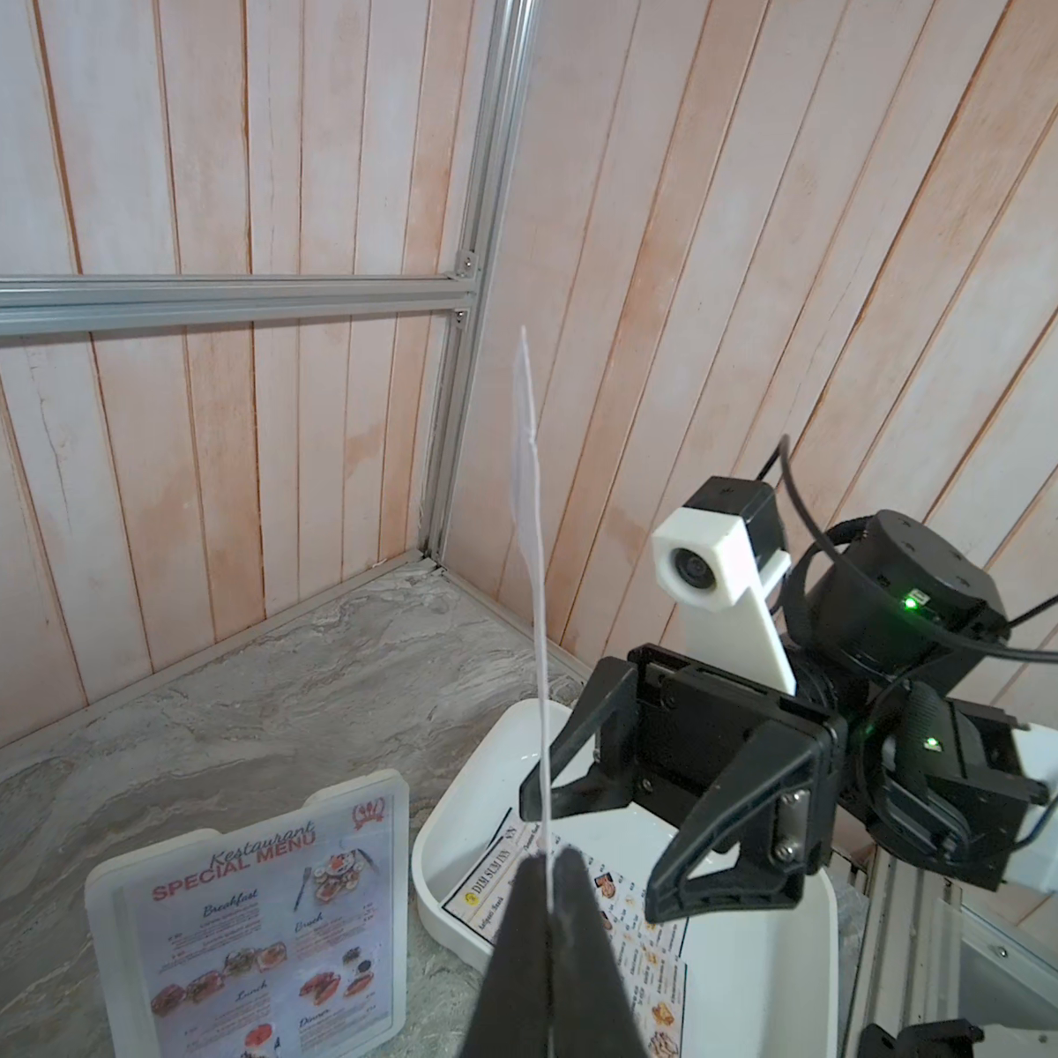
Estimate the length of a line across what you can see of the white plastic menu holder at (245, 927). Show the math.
Physical size: about 18.1 cm
Edge pixels: (88, 913), (406, 913)
Size in pixels = 406 - 88 = 318 px
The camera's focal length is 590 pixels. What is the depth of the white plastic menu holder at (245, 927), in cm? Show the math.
Depth = focal length * physical size / size in pixels = 590 * 18.1 / 318 = 33.6 cm
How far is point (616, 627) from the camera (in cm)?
81.3
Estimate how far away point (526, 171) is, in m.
0.68
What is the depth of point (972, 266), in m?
0.51
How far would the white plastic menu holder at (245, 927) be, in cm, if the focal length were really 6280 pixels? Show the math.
Depth = focal length * physical size / size in pixels = 6280 * 18.1 / 318 = 357.4 cm
